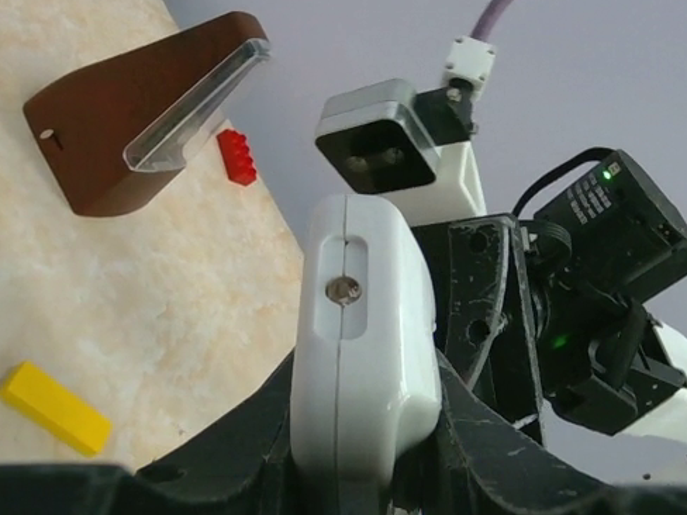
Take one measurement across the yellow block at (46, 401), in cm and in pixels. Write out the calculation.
Actual size ≈ 7.5 cm
Opposite edges: (9, 376), (104, 442)
Size in the image = sqrt((104 - 9)^2 + (442 - 376)^2) = 116 px
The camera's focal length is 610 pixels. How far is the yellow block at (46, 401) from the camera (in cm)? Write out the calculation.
Distance from the camera = focal length * actual size / size in the image = 610 * 7.5 / 116 = 39.4 cm
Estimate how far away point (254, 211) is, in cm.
74.6
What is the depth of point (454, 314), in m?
0.22
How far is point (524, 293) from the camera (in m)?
0.24
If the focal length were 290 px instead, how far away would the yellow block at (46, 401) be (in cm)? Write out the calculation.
Distance from the camera = focal length * actual size / size in the image = 290 * 7.5 / 116 = 18.8 cm
